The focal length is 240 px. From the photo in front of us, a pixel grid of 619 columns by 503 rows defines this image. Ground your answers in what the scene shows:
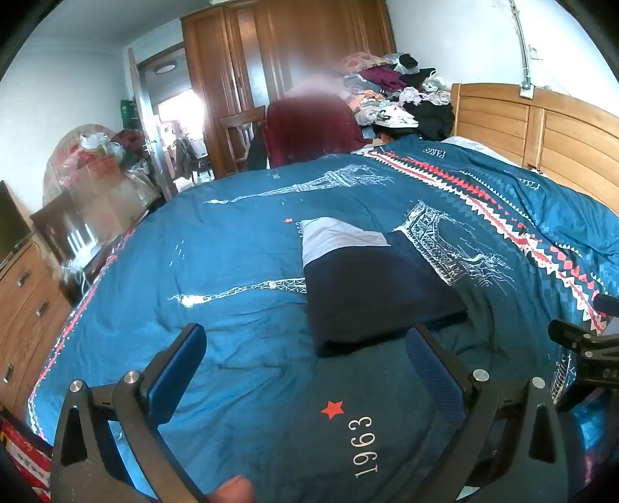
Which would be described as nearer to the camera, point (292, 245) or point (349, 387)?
point (349, 387)

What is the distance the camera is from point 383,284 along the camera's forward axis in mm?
420

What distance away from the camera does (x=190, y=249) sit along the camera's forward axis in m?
0.670

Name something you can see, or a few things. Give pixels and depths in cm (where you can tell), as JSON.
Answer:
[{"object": "wooden wardrobe", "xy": [277, 50]}, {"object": "folded dark navy garment", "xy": [370, 297], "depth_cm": 40.0}, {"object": "wooden headboard", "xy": [541, 132]}, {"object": "blue duvet", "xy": [231, 240], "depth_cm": 69.1}]

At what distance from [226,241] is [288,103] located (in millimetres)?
1250

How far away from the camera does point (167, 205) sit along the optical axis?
1.097m

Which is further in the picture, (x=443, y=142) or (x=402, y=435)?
(x=443, y=142)

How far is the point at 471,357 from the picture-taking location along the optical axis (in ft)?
0.932

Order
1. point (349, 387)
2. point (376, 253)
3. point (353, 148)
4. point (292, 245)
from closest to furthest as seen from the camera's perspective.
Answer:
1. point (349, 387)
2. point (376, 253)
3. point (292, 245)
4. point (353, 148)

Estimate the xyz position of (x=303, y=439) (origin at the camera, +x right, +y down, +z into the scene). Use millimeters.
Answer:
(-4, 231, 238)

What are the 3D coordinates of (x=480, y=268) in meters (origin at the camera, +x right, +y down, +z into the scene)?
(0.373, 0.025, 0.414)

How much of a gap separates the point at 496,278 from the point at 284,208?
68.3 cm

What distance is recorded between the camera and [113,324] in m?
0.435

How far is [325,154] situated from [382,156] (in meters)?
0.467

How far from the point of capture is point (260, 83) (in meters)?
1.718

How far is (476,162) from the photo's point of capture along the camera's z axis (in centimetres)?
76.3

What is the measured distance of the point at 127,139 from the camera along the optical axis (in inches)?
63.78

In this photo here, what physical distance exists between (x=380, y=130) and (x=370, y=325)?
5.388ft
